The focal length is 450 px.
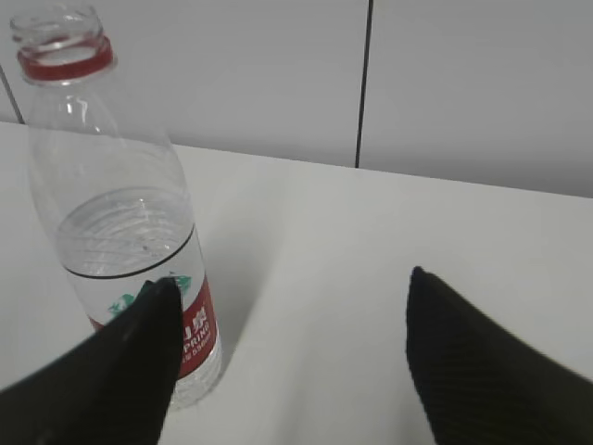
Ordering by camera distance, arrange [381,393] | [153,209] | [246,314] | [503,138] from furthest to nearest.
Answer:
[503,138], [246,314], [381,393], [153,209]

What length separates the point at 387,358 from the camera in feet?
1.013

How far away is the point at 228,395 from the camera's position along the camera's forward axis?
0.954 feet

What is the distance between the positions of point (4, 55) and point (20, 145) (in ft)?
0.343

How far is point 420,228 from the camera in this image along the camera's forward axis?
1.341ft

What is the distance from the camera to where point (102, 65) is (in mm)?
168

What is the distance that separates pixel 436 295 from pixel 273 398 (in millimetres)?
215

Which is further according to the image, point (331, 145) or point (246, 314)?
point (331, 145)

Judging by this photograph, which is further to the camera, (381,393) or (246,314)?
(246,314)

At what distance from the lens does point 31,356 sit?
12.38 inches

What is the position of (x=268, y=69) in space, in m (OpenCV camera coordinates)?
(-0.030, -0.136, 0.454)

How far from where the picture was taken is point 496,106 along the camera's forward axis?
426 mm

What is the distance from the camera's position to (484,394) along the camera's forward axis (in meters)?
0.082

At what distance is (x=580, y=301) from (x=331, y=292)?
0.186 metres

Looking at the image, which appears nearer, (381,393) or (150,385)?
(150,385)

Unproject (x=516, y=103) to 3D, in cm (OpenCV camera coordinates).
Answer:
(20.0, -9.4, 42.0)

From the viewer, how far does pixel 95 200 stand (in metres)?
0.185

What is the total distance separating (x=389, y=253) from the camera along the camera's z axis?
0.385m

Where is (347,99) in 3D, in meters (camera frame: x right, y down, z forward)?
(0.049, -0.105, 0.453)

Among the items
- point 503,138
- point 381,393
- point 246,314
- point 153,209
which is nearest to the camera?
point 153,209

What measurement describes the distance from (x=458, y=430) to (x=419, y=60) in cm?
37.6

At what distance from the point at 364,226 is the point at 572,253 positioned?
171 millimetres
